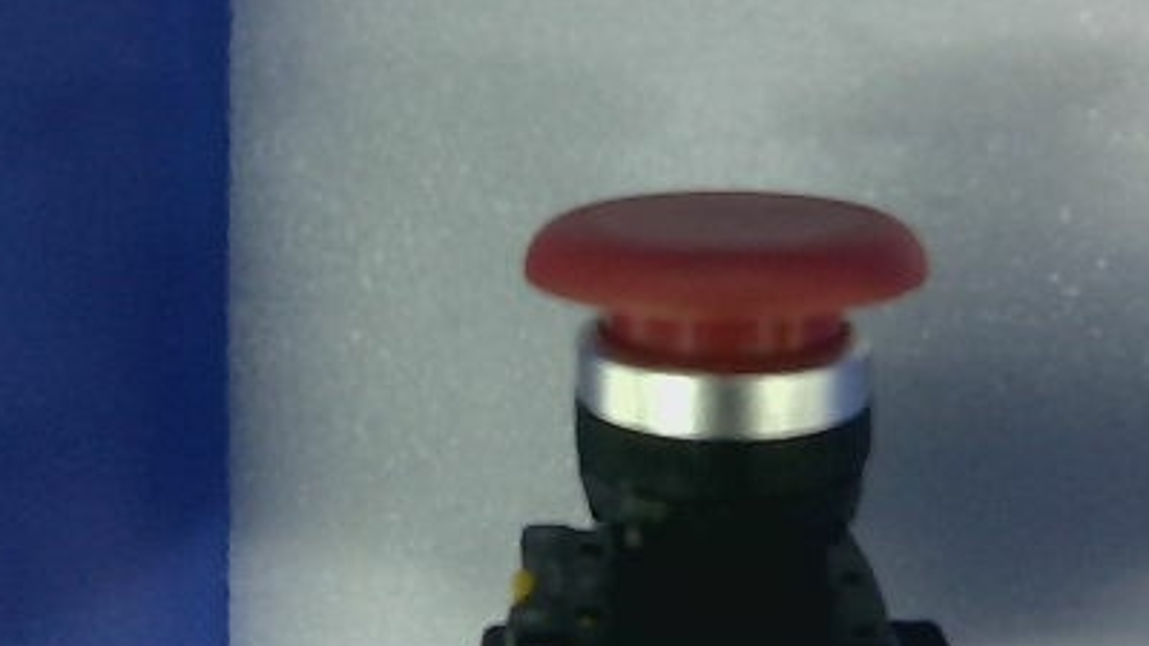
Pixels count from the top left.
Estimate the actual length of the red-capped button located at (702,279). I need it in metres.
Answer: 0.038 metres.
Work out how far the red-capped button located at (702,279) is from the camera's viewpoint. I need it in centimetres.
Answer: 12.3 centimetres.
